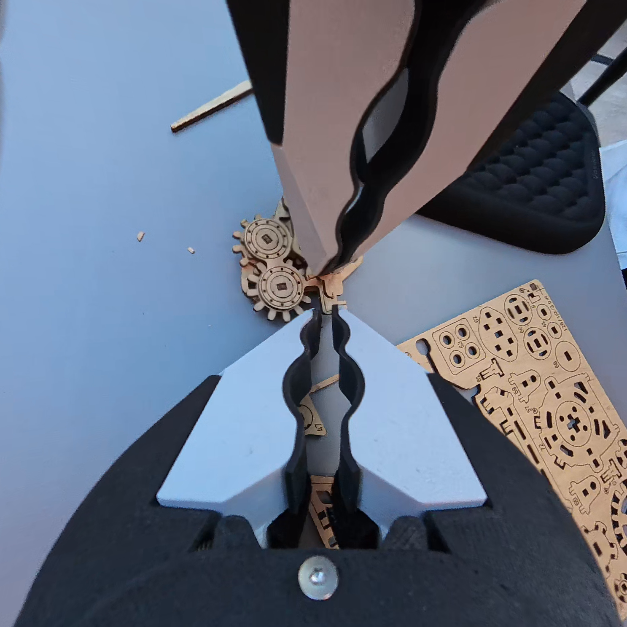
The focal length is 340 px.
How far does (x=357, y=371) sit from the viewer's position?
96 mm

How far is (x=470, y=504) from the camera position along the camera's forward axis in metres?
0.059

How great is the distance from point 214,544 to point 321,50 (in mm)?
97

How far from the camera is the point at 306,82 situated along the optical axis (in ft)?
0.260

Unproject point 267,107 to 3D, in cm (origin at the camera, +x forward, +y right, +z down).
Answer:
(8.3, -1.0, -4.6)

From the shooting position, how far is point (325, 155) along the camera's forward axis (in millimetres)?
94

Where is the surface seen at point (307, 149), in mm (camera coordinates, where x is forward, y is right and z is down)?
(92, -1, -41)

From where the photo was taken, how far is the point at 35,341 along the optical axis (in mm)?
134

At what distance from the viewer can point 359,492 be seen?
0.223 feet

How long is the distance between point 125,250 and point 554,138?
263 millimetres

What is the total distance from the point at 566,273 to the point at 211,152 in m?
0.223

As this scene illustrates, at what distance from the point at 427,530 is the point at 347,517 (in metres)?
0.090

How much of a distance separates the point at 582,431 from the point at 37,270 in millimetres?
272

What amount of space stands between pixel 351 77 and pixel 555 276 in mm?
197

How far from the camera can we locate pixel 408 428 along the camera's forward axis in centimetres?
7.6

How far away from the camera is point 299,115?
85 millimetres

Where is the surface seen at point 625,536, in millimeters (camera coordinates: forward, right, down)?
(158, 163, 116)

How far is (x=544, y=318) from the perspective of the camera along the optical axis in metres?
0.193
